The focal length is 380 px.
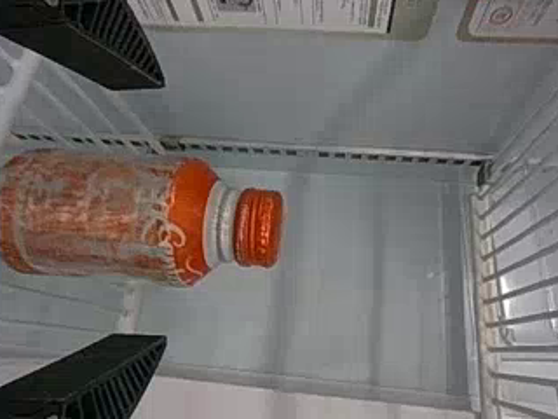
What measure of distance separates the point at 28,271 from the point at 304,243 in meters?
0.207

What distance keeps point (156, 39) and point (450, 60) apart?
17.2 cm

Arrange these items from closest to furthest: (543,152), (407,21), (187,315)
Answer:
(407,21) < (543,152) < (187,315)

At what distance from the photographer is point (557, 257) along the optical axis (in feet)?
0.654

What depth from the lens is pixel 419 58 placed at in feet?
0.689

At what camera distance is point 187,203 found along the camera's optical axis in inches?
6.54

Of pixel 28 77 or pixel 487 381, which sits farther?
pixel 487 381

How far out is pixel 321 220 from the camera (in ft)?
1.126

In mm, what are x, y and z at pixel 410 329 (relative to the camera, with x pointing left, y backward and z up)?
(-108, -304, -98)

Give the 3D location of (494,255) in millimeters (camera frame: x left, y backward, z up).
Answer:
(-159, -267, -34)

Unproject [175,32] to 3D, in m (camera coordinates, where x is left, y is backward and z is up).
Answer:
(0.059, -0.221, 0.102)

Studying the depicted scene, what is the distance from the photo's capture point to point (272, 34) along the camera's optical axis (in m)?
0.211

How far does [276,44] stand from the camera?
0.716 feet

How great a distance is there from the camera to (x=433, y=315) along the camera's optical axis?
11.97 inches

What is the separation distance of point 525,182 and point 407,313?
140 millimetres

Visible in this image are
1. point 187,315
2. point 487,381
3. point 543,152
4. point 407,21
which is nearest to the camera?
point 407,21

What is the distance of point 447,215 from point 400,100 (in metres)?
0.132

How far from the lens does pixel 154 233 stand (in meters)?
0.163

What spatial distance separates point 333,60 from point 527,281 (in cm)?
18.3

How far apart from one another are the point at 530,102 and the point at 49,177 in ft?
0.889

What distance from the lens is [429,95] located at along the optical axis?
0.238 metres

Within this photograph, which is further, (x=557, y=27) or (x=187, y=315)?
(x=187, y=315)

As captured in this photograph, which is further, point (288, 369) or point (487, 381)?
point (288, 369)
